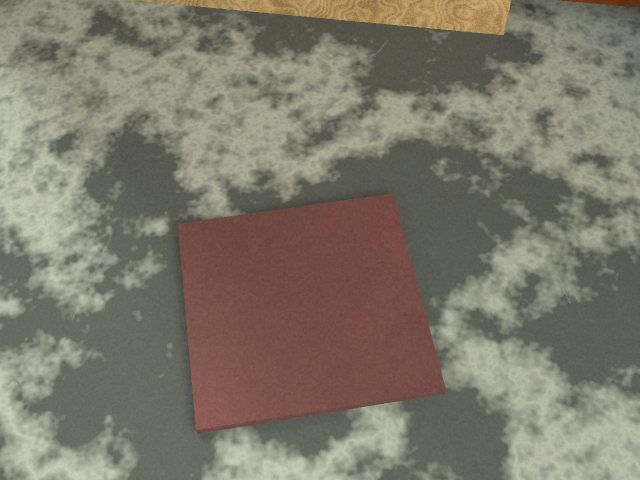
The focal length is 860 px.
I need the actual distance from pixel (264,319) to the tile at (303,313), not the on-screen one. Roughly 1.2cm.
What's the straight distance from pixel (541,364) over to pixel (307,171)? About 10.5cm, straight-line.
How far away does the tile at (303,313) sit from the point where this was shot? Close to 27.1cm.
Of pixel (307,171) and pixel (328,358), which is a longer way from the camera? Pixel (307,171).
